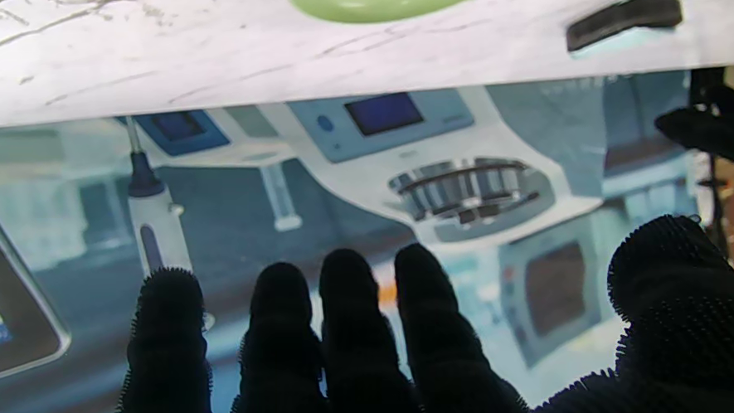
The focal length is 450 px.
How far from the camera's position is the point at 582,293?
89.9 centimetres

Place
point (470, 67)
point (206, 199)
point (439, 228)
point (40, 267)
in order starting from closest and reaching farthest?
point (470, 67) < point (40, 267) < point (206, 199) < point (439, 228)

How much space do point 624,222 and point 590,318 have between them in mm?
237

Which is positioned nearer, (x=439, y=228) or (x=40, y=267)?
(x=40, y=267)

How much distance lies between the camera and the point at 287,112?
2.264 feet

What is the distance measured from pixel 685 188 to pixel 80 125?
1237 millimetres

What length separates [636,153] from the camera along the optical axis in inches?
39.97

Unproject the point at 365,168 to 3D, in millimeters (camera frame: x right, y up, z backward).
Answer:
(-2, 59, -729)

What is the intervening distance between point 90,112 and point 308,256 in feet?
1.144

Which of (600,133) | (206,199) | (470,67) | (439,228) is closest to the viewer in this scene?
(470,67)

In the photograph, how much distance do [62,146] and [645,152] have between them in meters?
1.115

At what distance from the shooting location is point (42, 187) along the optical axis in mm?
540

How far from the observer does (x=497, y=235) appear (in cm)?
82.7

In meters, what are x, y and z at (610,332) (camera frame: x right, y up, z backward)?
(0.511, -0.266, -0.916)

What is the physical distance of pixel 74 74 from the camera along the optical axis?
287 millimetres

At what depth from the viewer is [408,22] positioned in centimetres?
28.6

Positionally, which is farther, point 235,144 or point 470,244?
point 470,244

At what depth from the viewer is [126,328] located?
543 millimetres

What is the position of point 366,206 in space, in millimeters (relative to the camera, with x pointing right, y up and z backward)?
(0, -1, -717)

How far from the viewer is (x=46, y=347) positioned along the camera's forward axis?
0.513 metres

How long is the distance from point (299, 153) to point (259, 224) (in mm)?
123

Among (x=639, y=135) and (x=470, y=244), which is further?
(x=639, y=135)

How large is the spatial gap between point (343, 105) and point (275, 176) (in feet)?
0.540
